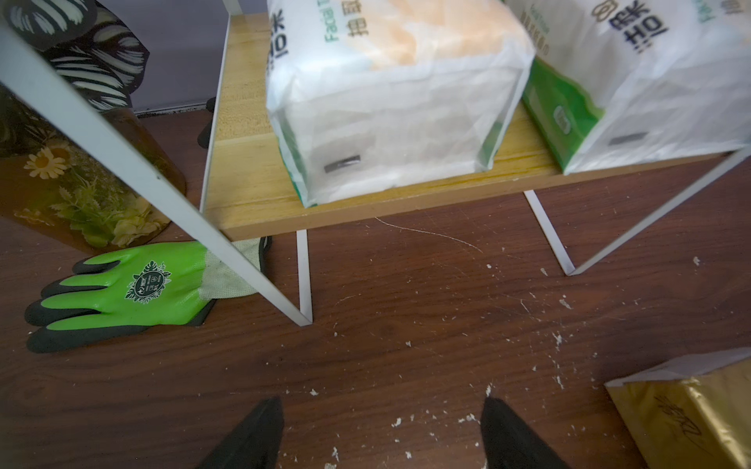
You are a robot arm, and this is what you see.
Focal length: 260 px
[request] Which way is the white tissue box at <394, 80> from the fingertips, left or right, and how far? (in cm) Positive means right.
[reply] 0.6
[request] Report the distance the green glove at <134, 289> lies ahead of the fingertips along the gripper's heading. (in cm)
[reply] 16.0
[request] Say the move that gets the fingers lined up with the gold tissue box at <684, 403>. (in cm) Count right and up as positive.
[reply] [20.2, -7.1]
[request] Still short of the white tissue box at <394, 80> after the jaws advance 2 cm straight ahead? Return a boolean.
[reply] true
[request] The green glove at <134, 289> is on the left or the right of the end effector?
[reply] left
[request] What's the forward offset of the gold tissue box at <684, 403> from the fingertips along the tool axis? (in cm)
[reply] 4.9
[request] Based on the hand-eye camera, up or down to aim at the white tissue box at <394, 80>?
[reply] up
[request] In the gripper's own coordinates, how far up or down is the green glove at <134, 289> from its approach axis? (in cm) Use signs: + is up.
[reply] -6.3
